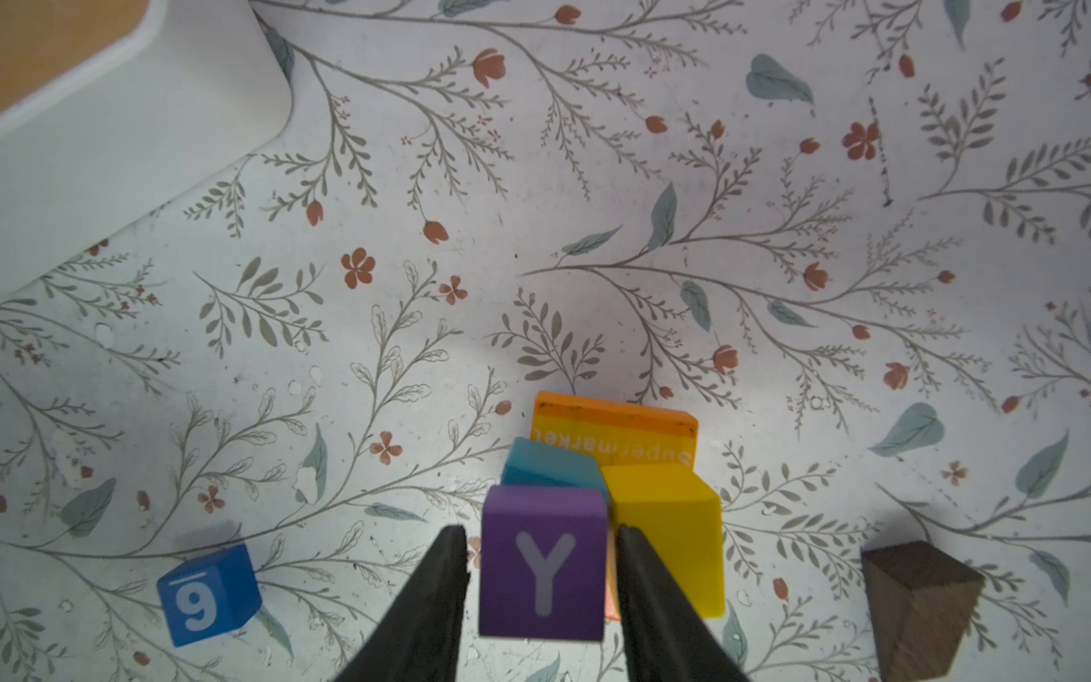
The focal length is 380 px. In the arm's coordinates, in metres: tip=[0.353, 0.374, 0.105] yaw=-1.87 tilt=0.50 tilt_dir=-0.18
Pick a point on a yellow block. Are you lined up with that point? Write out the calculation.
Yellow block: at (619, 432)
Spot straight below the gripper: (538, 548)
Error right in the picture: about 0.026 m
Error up in the picture: about 0.018 m
Picture right, in the arm's axes = (cos(yaw), sin(yaw)) = (cos(-1.87), sin(-1.87)) = (-0.295, -0.956)
Picture up, in the arm's axes = (-sin(yaw), cos(yaw)) = (0.956, -0.295)
Move = error right * picture right + error up * picture up = 0.026 * (-0.295, -0.956) + 0.018 * (0.956, -0.295) = (0.010, -0.030) m
Goal = tip + move = (0.353, 0.374) + (0.010, -0.030) = (0.363, 0.344) m
Length of the move = sqrt(0.010^2 + (-0.030)^2) = 0.032 m
Lined up (within 0.02 m)? 0.032 >= 0.02, so no
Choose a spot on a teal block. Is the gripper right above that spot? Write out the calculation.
Teal block: at (540, 465)
Spot straight below the gripper: (538, 548)
Error right in the picture: about -0.001 m
Error up in the picture: about 0.014 m
Picture right, in the arm's axes = (cos(yaw), sin(yaw)) = (cos(-1.87), sin(-1.87)) = (-0.295, -0.956)
Picture up, in the arm's axes = (-sin(yaw), cos(yaw)) = (0.956, -0.295)
Move = error right * picture right + error up * picture up = -0.001 * (-0.295, -0.956) + 0.014 * (0.956, -0.295) = (0.014, -0.003) m
Goal = tip + move = (0.353, 0.374) + (0.014, -0.003) = (0.367, 0.371) m
Length of the move = sqrt(0.014^2 + (-0.003)^2) = 0.014 m
Lined up (within 0.02 m)? 0.014 < 0.02, so yes
